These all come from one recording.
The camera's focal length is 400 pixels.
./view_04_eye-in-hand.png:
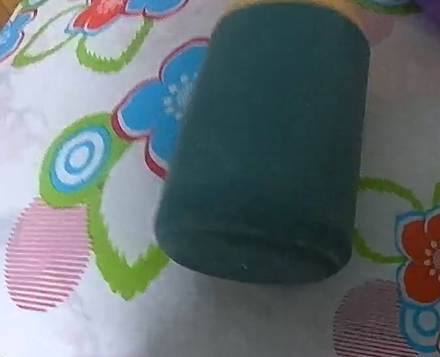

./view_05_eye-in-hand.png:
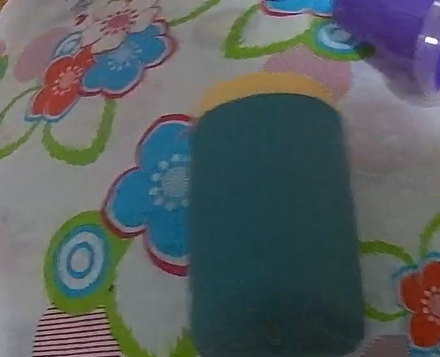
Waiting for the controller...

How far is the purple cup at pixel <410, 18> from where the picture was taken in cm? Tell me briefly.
Estimated at 17.0 centimeters.

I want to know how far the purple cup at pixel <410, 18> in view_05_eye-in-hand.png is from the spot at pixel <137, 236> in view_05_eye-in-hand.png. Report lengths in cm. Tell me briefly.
Around 17.5 centimeters, point to point.

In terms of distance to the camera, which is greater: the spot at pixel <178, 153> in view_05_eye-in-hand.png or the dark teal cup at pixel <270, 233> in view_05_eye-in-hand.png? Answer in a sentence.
The spot at pixel <178, 153> in view_05_eye-in-hand.png is further away.

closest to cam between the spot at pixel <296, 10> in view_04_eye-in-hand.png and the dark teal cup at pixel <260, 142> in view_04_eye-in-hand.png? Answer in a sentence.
It looks like the dark teal cup at pixel <260, 142> in view_04_eye-in-hand.png is nearer.

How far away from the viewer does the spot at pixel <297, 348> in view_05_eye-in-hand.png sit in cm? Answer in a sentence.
The spot at pixel <297, 348> in view_05_eye-in-hand.png sits about 12.3 centimeters away.

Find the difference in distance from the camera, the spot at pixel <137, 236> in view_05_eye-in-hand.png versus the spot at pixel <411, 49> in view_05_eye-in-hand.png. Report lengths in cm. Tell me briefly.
3.0 centimeters, approximately.

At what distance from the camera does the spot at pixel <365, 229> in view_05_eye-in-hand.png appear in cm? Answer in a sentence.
It's about 17.6 centimeters away.

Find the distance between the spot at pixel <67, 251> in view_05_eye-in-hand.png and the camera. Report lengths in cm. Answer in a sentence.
I'd estimate 21.3 centimeters.

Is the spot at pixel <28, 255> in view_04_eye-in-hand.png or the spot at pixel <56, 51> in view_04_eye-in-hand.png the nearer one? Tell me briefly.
the spot at pixel <28, 255> in view_04_eye-in-hand.png

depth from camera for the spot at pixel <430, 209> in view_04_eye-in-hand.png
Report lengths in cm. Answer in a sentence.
That's 14.6 centimeters.

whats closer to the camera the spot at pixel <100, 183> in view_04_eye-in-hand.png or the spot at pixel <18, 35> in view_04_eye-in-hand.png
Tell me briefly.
Going with the spot at pixel <100, 183> in view_04_eye-in-hand.png.

